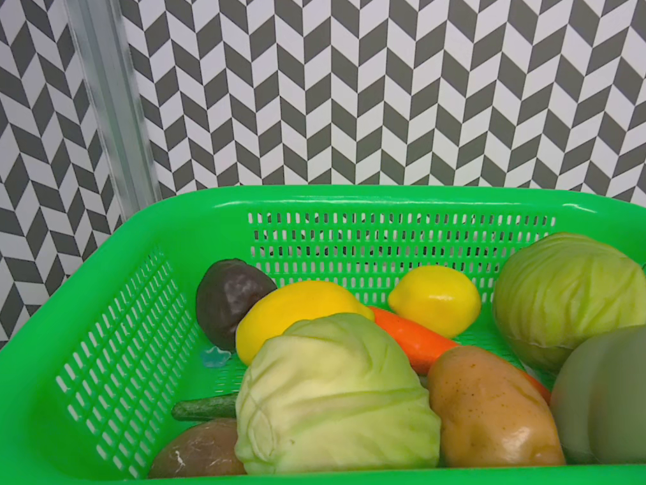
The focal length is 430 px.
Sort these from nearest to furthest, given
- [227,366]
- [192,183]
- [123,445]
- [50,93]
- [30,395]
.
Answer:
[30,395]
[123,445]
[227,366]
[50,93]
[192,183]

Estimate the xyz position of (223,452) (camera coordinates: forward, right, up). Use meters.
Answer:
(0.197, -0.048, -0.096)

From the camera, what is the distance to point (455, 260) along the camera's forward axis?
13.74 inches

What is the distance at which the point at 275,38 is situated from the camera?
1.360 feet

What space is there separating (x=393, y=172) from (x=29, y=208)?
1.095 feet

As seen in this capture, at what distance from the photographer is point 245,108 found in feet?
1.452

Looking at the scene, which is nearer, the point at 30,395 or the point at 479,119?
the point at 30,395

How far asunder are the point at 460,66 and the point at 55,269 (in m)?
0.408

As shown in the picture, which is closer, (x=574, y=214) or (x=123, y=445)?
(x=123, y=445)

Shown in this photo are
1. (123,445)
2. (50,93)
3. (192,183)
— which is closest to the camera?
(123,445)

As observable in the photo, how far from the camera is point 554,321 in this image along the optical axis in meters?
0.268

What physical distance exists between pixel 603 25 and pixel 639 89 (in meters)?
0.067

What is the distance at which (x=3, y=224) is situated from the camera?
13.05 inches

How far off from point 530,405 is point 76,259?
408 millimetres

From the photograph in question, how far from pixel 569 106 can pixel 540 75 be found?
0.041 meters

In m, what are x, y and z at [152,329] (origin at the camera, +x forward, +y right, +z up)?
(0.273, -0.111, -0.054)

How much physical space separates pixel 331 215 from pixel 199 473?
202 mm

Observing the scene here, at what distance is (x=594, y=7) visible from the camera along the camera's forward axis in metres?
0.389

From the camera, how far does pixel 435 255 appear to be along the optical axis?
34.8 cm

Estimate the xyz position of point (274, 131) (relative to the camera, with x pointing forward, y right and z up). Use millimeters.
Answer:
(451, -48, 102)

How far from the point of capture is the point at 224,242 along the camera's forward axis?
0.344 meters

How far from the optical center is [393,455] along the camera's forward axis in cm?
16.2

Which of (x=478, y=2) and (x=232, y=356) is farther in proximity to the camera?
(x=478, y=2)
